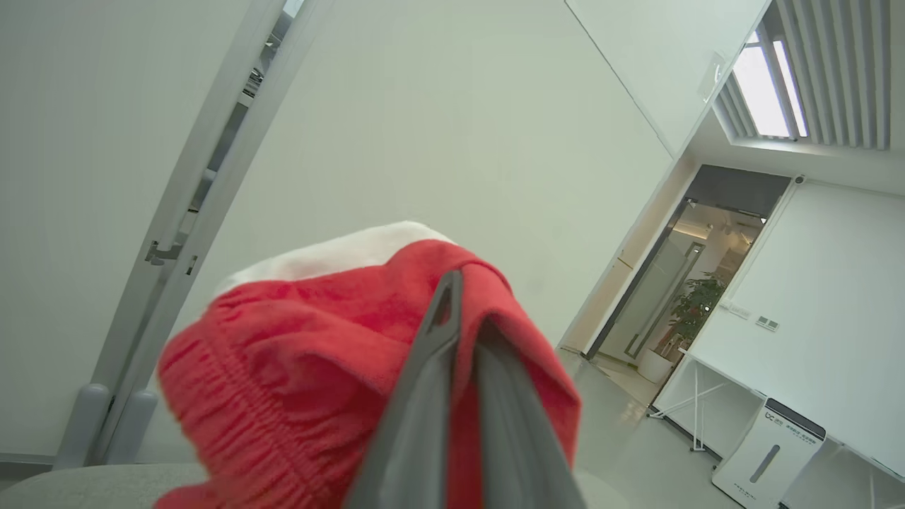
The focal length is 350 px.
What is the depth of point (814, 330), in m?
2.319
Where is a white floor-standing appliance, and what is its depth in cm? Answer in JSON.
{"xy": [755, 474], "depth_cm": 198.8}
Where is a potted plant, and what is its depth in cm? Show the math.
Position in the image: (696, 302)
Edge pixels: (647, 378), (713, 273)
Apparent size = sqrt((713 - 647)**2 + (378 - 273)**2) = 124 px
Physical size ~ 137.9 cm
Distance = focal length * physical size / apparent size = 350 * 137.9 / 124 = 389.2 cm
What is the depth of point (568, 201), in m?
0.822
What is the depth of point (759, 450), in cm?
200.6
